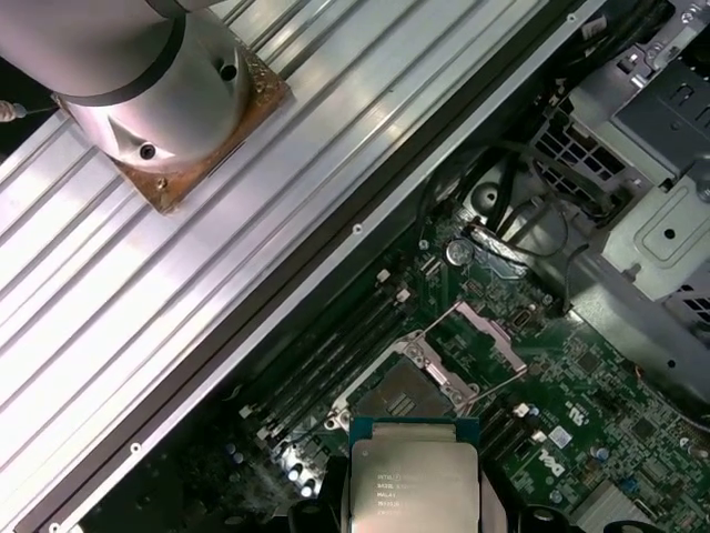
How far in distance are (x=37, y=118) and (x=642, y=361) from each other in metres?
0.557

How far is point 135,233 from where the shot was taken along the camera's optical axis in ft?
1.264

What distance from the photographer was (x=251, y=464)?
33.3 centimetres

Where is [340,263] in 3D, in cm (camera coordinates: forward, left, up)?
(19.9, 0.7, 0.3)

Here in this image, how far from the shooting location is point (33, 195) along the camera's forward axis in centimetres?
39.5

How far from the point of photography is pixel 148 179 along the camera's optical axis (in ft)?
1.246

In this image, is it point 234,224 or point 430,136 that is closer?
point 430,136

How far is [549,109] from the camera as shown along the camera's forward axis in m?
0.286

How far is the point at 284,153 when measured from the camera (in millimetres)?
385

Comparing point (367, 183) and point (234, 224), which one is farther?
point (234, 224)

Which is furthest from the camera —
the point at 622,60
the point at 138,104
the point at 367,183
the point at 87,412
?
the point at 87,412

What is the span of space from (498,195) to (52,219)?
38.9cm

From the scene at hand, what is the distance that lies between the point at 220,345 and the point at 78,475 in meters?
0.085

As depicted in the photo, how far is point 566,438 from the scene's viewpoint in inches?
12.44

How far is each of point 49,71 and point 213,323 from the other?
0.206 meters

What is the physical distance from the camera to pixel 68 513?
0.630 ft

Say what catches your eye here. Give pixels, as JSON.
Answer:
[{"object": "cpu cover", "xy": [487, 331]}]

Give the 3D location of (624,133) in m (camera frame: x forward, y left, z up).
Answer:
(0.262, -0.161, 0.082)
